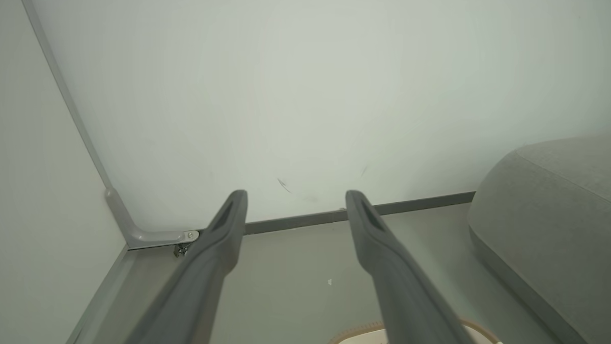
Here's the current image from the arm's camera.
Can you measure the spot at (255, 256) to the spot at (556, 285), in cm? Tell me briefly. Measured point to point, the spot at (255, 256) and the spot at (556, 285) are 67.8 centimeters apart.
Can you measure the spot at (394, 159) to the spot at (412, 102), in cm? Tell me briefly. Measured point to point, the spot at (394, 159) and the spot at (412, 102) are 18.1 centimeters apart.
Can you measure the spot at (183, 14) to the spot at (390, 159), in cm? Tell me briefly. Measured point to point, the spot at (183, 14) and the spot at (390, 159) are 66.4 centimeters apart.
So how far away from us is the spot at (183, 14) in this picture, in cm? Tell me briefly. The z-distance from the camera to the spot at (183, 14) is 50.6 centimeters.
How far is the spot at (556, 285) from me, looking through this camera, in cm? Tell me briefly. The camera sees the spot at (556, 285) at a depth of 43.8 centimeters.
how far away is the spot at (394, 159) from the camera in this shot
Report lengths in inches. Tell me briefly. The distance from the camera to the spot at (394, 159) is 30.6 inches.
